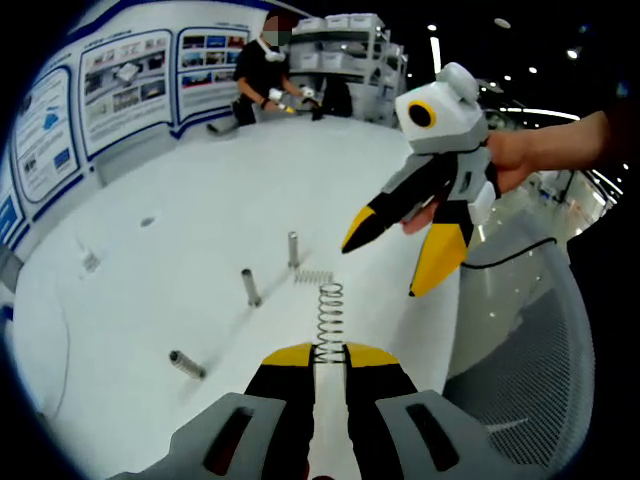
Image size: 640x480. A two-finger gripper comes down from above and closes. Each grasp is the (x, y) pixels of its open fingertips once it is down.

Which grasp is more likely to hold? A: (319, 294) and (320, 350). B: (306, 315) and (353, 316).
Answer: B

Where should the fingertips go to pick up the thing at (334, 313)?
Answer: [[307, 318], [351, 320]]

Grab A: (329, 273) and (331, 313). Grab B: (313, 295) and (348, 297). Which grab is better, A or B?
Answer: B

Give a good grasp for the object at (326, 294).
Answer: [[311, 288], [350, 295]]

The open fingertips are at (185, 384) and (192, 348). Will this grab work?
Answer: Yes

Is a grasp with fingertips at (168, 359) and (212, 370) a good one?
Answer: Yes

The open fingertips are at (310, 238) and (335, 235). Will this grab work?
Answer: No

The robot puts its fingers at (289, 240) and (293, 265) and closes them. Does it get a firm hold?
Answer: Yes

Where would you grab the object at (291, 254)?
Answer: [[278, 253], [308, 250]]

